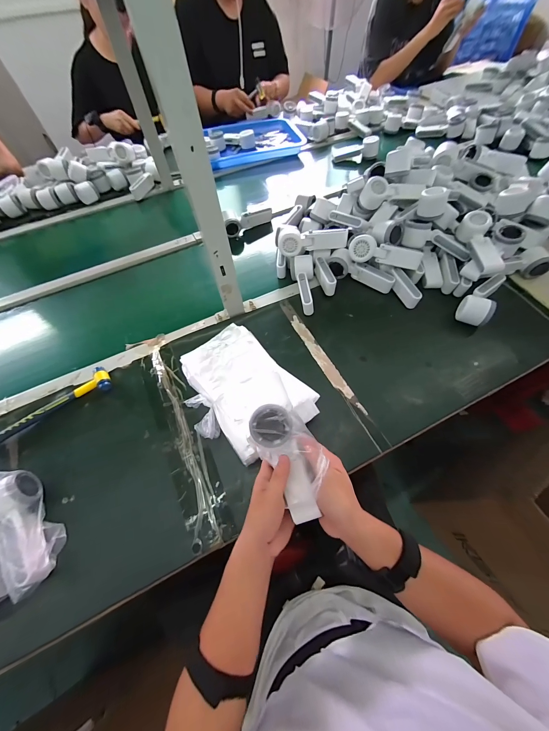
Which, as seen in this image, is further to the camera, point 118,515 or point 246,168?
point 246,168

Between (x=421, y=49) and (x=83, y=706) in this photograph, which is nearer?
(x=83, y=706)

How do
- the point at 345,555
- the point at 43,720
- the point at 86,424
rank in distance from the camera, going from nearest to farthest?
the point at 345,555
the point at 86,424
the point at 43,720

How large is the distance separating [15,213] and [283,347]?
1084 mm

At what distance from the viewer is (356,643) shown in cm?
35.6

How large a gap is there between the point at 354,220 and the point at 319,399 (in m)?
0.46

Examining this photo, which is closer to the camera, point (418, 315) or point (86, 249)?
point (418, 315)

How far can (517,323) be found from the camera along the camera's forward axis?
58.1cm

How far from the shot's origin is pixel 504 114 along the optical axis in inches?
38.04

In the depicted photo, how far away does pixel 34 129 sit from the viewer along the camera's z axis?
1.83m

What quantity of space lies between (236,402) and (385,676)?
379 millimetres

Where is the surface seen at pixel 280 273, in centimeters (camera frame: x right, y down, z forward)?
(1.5, -24.0, 68.0)

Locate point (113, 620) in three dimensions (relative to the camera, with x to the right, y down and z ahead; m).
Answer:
(-0.455, 0.723, 0.741)

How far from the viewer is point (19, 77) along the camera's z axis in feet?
4.79

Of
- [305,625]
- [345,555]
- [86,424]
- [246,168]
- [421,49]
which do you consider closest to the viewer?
[345,555]

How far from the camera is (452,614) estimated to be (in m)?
0.31

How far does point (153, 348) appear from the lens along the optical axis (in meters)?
0.60

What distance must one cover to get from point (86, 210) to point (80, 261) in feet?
2.70

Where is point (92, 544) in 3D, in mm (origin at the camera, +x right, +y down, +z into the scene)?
(-293, 289, 422)

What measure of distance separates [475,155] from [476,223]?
1.007ft

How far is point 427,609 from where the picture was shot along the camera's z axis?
317mm

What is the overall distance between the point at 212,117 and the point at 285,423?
62.56 inches

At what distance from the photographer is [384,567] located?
1.053 ft
